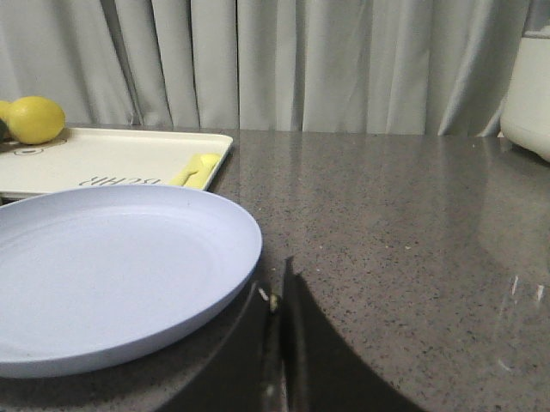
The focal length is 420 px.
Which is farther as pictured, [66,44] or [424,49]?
[66,44]

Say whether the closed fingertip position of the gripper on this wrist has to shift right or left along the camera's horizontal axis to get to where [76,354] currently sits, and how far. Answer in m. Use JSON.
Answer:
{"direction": "left", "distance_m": 0.091}

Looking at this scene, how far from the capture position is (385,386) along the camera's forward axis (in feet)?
0.219

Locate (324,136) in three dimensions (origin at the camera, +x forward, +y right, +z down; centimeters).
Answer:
(70.2, 8.6, -9.8)

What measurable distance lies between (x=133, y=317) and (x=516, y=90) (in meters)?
0.604

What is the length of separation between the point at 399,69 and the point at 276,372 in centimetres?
66.9

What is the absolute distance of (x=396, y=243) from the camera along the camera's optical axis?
14.32 inches

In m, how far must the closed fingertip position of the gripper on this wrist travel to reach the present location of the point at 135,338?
0.114

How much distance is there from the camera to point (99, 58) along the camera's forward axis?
2.347ft

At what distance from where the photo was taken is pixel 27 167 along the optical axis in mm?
525

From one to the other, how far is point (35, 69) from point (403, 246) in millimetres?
691

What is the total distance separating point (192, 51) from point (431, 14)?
387 millimetres

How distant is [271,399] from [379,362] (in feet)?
0.619

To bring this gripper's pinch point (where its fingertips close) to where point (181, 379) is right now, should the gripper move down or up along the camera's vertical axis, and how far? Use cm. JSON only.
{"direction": "down", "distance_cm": 6.4}

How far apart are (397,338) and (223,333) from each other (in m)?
0.103

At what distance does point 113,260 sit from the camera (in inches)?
12.72

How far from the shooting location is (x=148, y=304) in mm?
275

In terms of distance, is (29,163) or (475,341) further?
(29,163)

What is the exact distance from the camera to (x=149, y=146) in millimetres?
624

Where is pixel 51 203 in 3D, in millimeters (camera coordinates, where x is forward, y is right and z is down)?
(367, -189, 7)

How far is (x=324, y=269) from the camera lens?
323 millimetres

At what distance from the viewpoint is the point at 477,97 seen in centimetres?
70.6

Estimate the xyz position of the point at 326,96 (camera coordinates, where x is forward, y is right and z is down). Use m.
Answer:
(0.709, 0.090, -0.167)

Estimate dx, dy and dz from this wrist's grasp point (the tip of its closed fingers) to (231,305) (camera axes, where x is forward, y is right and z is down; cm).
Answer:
(16.3, -3.0, 4.1)

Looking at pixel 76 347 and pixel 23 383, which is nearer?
pixel 23 383

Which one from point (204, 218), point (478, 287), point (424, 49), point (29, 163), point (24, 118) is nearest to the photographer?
point (478, 287)

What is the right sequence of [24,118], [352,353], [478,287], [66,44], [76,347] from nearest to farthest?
[352,353] < [76,347] < [478,287] < [24,118] < [66,44]
